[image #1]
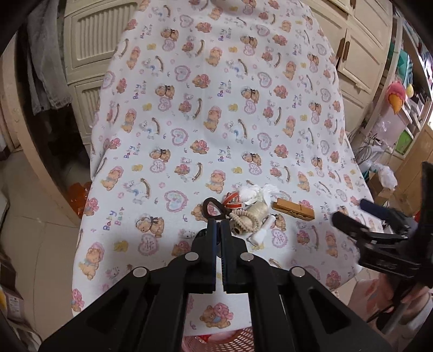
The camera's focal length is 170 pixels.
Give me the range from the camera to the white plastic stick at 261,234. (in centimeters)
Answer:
19.8 centimetres
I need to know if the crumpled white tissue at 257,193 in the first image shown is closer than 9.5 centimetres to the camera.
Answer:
no
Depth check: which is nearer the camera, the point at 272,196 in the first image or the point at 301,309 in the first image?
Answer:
the point at 301,309 in the first image
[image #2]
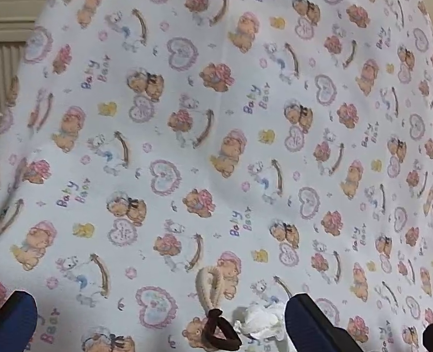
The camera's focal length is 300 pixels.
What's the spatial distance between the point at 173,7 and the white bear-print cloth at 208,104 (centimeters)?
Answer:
11.1 centimetres
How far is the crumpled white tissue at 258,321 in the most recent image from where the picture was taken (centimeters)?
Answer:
21.6 centimetres
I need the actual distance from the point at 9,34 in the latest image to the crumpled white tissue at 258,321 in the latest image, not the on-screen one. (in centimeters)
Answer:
49.8 centimetres
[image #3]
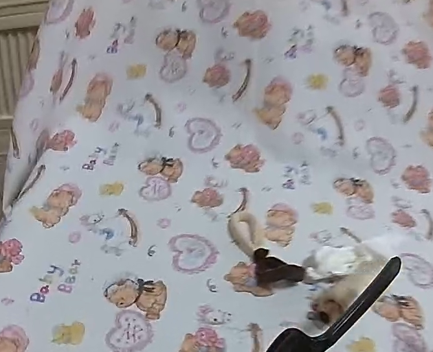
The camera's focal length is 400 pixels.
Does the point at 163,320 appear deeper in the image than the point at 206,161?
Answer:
no
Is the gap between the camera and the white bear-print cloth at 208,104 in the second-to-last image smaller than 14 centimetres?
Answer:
no
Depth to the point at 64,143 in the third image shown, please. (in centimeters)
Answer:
33.4 centimetres
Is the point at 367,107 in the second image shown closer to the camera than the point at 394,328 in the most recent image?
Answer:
no
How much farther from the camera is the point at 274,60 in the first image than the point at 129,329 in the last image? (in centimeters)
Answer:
7.0 centimetres
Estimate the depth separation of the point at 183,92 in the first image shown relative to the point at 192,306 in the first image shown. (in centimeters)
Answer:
14.6 centimetres
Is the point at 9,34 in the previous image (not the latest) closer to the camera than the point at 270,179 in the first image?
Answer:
no
